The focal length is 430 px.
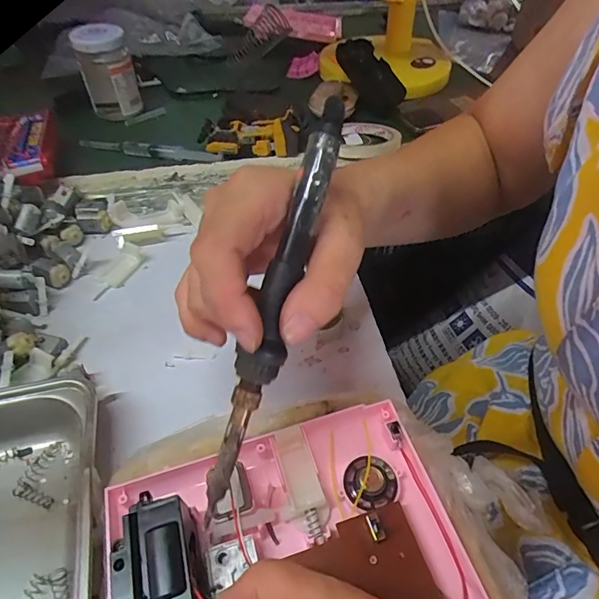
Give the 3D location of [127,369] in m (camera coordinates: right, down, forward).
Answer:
(-0.127, 0.052, 0.321)

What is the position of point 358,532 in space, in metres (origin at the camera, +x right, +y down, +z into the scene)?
(0.029, 0.115, 0.215)

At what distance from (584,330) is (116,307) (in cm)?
32.5

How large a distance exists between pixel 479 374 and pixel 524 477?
107mm

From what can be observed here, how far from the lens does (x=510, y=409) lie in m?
0.332

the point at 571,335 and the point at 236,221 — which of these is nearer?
the point at 236,221

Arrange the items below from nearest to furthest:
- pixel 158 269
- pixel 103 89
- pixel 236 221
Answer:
pixel 236 221, pixel 158 269, pixel 103 89

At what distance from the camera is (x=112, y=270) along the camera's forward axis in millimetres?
382

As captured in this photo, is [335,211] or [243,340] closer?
[243,340]

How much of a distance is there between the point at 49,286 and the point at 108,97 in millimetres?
314

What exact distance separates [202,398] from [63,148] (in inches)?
14.89

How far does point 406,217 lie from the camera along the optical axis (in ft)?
0.995

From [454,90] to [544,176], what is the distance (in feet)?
1.066

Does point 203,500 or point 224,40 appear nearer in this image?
point 203,500

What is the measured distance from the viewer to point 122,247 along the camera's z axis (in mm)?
386

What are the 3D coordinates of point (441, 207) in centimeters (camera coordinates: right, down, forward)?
(10.8, -7.0, 32.9)

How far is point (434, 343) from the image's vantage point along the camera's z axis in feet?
2.948

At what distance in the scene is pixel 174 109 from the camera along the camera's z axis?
58.9 centimetres

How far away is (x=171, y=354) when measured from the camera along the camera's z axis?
0.329 meters

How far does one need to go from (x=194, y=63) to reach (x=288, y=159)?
32.1cm

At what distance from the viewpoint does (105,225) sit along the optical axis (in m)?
0.415

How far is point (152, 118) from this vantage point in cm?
57.7

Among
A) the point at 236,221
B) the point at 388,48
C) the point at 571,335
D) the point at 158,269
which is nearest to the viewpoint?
the point at 236,221
